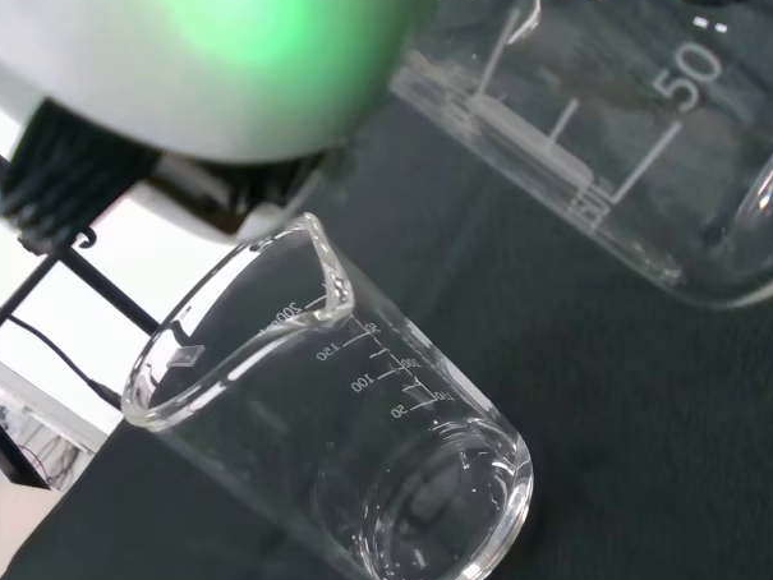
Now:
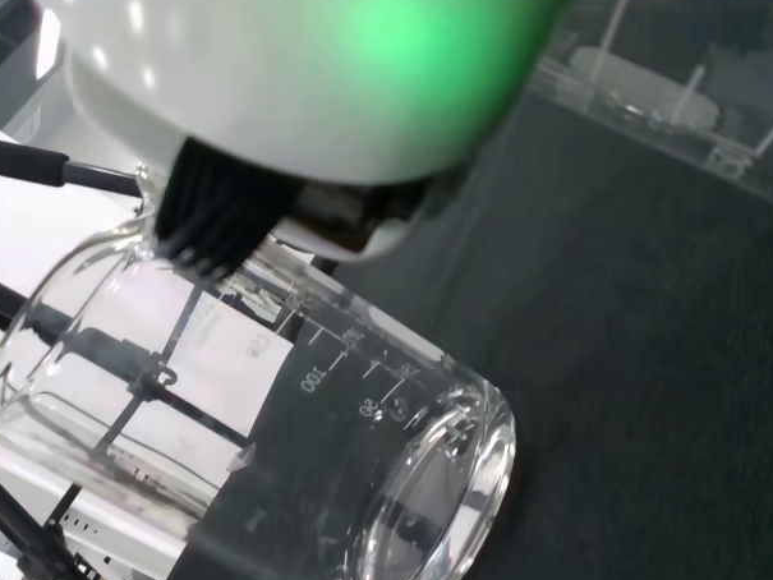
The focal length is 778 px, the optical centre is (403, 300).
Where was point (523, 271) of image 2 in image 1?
[538, 310]
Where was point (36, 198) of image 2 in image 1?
out of view
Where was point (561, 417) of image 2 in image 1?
[579, 476]
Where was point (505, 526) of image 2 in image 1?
[523, 552]
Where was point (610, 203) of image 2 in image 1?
[632, 287]
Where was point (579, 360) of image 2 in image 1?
[597, 431]
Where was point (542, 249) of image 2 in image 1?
[559, 297]
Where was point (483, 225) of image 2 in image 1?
[490, 232]
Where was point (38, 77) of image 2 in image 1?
out of view
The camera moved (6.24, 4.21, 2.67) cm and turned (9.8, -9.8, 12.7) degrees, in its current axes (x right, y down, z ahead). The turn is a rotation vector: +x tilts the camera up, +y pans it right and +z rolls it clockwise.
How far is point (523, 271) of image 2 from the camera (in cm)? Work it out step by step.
In image 1: (538, 310)
Lens distortion: small
With the camera's turn undone = (538, 310) rotated by (-9.8, 9.8, -12.7) degrees = (697, 400)
Shift in x = 697 − 523 = 174 px
Pixels from centre = 697 − 403 = 294 px
Depth = (focal length × move right − pixels from centre × move ahead) ÷ shift = (778 × 6.24 − 294 × 2.67) ÷ 174 = (4854.72 − 784.98) ÷ 174 = 4069.74 ÷ 174 = 23.4 cm
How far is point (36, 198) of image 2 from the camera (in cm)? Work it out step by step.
In image 1: out of view, so can't triangulate
Estimated depth ≈ 258.0 cm
